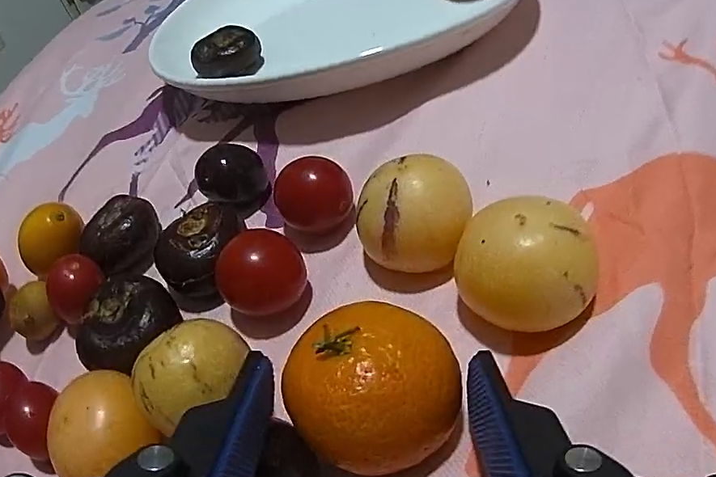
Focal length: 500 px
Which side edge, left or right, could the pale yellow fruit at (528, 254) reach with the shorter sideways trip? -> right
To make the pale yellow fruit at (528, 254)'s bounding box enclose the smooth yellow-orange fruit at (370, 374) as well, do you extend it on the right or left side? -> left
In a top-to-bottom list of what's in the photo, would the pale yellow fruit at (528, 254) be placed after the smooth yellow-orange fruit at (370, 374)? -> no
